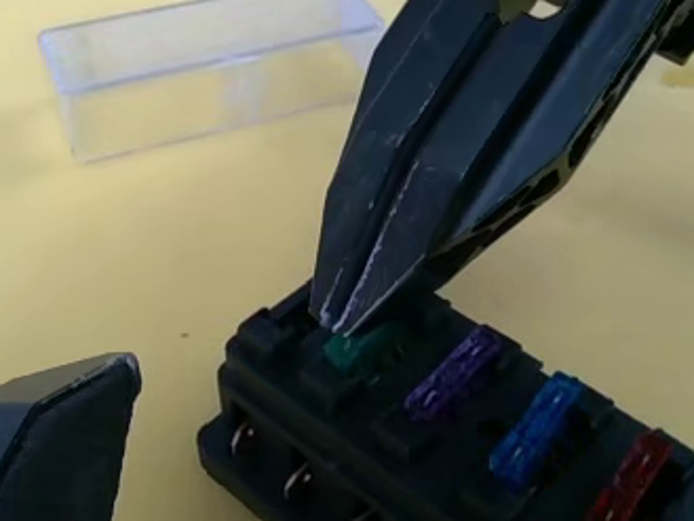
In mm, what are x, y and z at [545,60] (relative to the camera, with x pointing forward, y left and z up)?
(117, -27, 28)

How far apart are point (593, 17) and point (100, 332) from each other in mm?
114

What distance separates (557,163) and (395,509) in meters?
0.055

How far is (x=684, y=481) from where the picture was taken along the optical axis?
0.119 m

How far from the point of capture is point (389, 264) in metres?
0.120

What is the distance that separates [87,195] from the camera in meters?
0.208

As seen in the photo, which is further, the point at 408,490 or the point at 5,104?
the point at 5,104

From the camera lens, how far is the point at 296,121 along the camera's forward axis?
23.0 cm

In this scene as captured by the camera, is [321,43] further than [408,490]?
Yes

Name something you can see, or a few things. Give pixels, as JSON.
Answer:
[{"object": "clear cover", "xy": [207, 64]}]

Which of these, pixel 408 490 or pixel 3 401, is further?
pixel 408 490

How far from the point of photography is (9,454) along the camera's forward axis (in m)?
0.068

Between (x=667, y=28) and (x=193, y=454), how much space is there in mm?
108

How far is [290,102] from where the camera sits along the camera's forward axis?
0.235 m

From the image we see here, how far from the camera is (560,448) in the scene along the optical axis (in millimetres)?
121

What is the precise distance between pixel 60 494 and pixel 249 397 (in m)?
0.059

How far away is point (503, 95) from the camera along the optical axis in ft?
0.380

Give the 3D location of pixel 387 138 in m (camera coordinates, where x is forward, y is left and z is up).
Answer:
(0.121, -0.006, 0.017)
